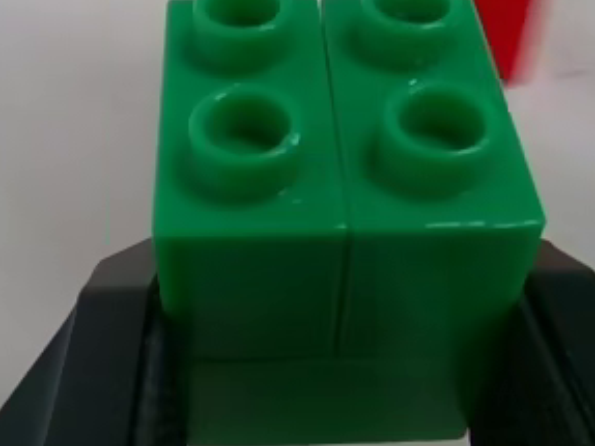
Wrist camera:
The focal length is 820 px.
Locate a green cube and estimate the distance from the camera (centimeters). If something is missing from the image, reply unknown.
(357, 200), 7.2 cm
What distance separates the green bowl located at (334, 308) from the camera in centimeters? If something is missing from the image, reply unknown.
unknown
